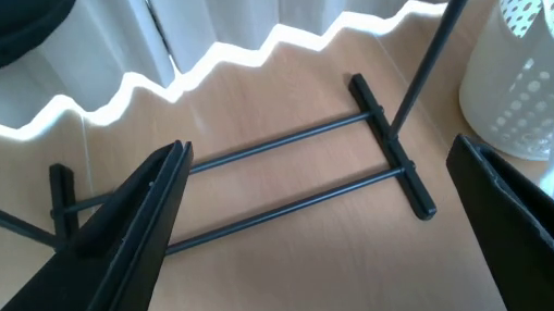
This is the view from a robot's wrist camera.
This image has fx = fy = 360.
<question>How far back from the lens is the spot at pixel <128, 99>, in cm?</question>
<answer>About 96.3cm.</answer>
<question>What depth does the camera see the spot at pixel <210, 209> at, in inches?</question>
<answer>About 32.2in.</answer>
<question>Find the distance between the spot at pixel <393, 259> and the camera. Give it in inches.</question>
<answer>About 29.4in.</answer>
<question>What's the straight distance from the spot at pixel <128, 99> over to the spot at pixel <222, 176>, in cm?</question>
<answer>About 34.7cm.</answer>
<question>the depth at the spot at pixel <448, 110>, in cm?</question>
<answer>About 91.2cm.</answer>
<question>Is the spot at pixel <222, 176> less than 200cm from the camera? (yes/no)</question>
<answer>Yes.</answer>
